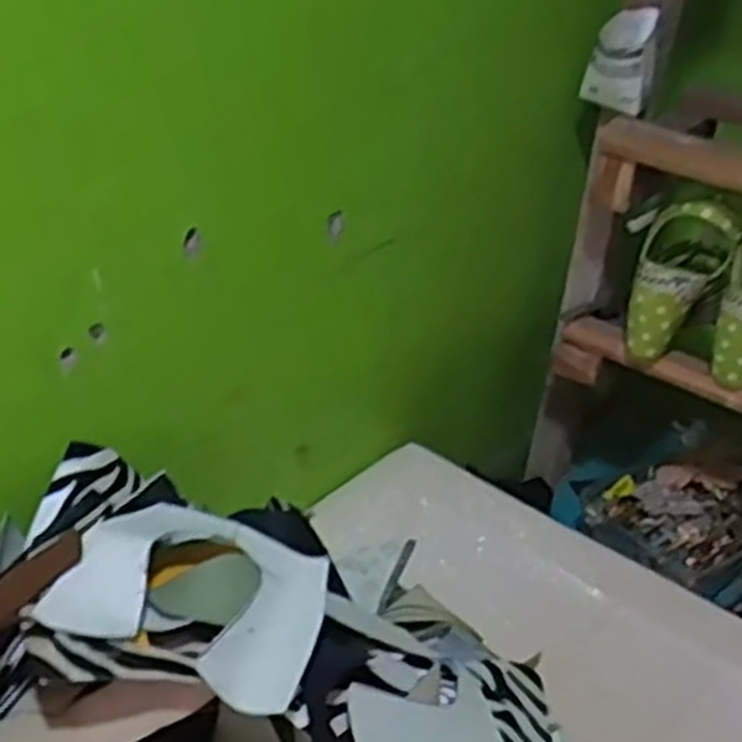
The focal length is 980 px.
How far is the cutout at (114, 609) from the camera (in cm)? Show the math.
Opposite edges: (81, 547), (316, 643)
Real size ≈ 13.7 cm
Size in pixels = sqrt((316 - 81)^2 + (643 - 547)^2) = 254 px
Depth = focal length * real size / size in pixels = 980 * 13.7 / 254 = 52.9 cm
